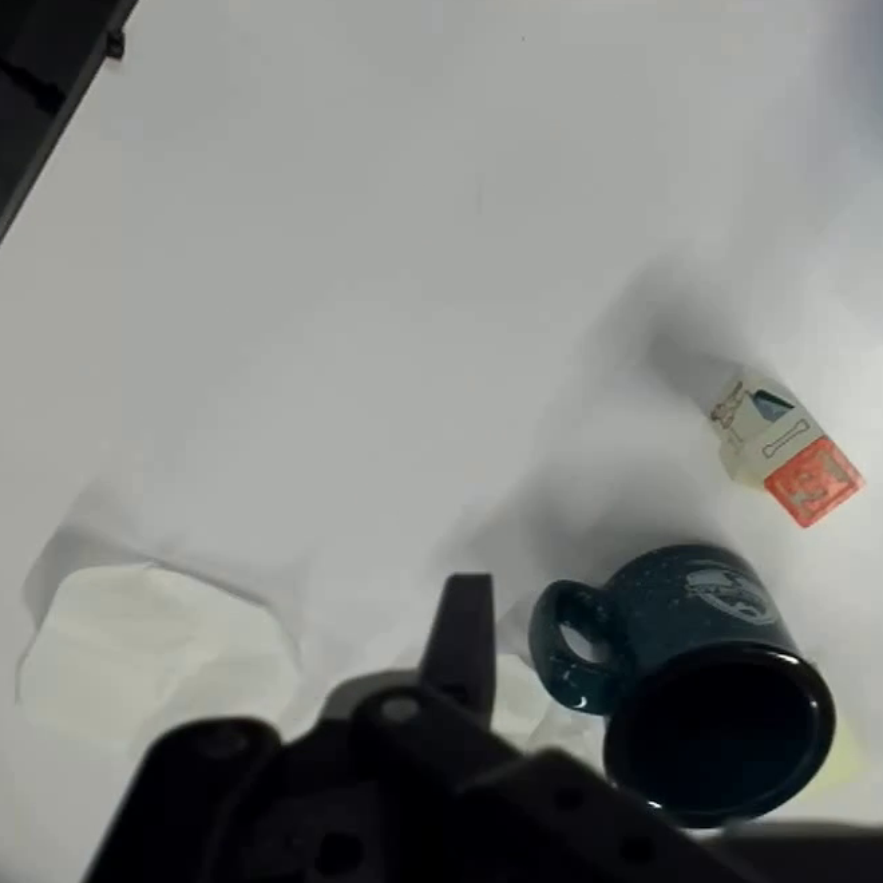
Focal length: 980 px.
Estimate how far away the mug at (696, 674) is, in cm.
42.6
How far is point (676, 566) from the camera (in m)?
0.464
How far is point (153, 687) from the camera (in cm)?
48.6
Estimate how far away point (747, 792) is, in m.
0.448
